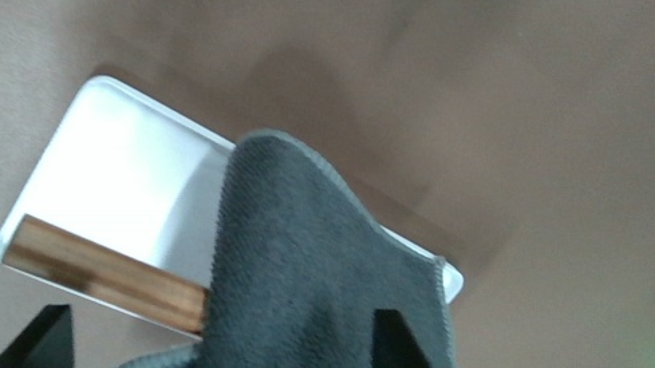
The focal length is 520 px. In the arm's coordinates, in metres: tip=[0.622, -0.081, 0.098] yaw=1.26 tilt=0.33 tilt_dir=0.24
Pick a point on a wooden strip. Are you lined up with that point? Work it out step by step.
Wooden strip: at (106, 276)
Going straight down, the gripper lands at: (223, 339)
Offset right in the image: about -0.033 m
Offset up in the image: about 0.029 m
Image right, in the arm's axes = (cos(yaw), sin(yaw)) = (cos(1.26), sin(1.26)) = (0.306, 0.952)
Image up, in the arm's axes = (-sin(yaw), cos(yaw)) = (-0.952, 0.306)
Move = offset right * image right + offset up * image up = -0.033 * (0.306, 0.952) + 0.029 * (-0.952, 0.306) = (-0.038, -0.023) m
Target = tip + move = (0.622, -0.081) + (-0.038, -0.023) = (0.584, -0.104) m
Distance to move = sqrt((-0.038)^2 + (-0.023)^2) = 0.044 m
Lined up (within 0.02 m)? 0.044 >= 0.02, so no
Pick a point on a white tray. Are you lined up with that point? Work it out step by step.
White tray: at (125, 198)
Going straight down, the gripper lands at: (223, 339)
Offset right in the image: about -0.035 m
Offset up in the image: about 0.005 m
Image right, in the arm's axes = (cos(yaw), sin(yaw)) = (cos(1.26), sin(1.26)) = (0.306, 0.952)
Image up, in the arm's axes = (-sin(yaw), cos(yaw)) = (-0.952, 0.306)
Move = offset right * image right + offset up * image up = -0.035 * (0.306, 0.952) + 0.005 * (-0.952, 0.306) = (-0.015, -0.032) m
Target = tip + move = (0.622, -0.081) + (-0.015, -0.032) = (0.607, -0.113) m
Distance to move = sqrt((-0.015)^2 + (-0.032)^2) = 0.035 m
Lined up (within 0.02 m)? 0.035 >= 0.02, so no
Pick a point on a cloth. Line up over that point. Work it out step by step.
Cloth: at (299, 313)
Going straight down, the gripper lands at: (223, 339)
Offset right in the image: about 0.025 m
Offset up in the image: about 0.004 m
Image right, in the arm's axes = (cos(yaw), sin(yaw)) = (cos(1.26), sin(1.26)) = (0.306, 0.952)
Image up, in the arm's axes = (-sin(yaw), cos(yaw)) = (-0.952, 0.306)
Move = offset right * image right + offset up * image up = 0.025 * (0.306, 0.952) + 0.004 * (-0.952, 0.306) = (0.004, 0.025) m
Target = tip + move = (0.622, -0.081) + (0.004, 0.025) = (0.626, -0.056) m
Distance to move = sqrt(0.004^2 + 0.025^2) = 0.025 m
Already lined up (within 0.02 m)? 0.025 >= 0.02, so no
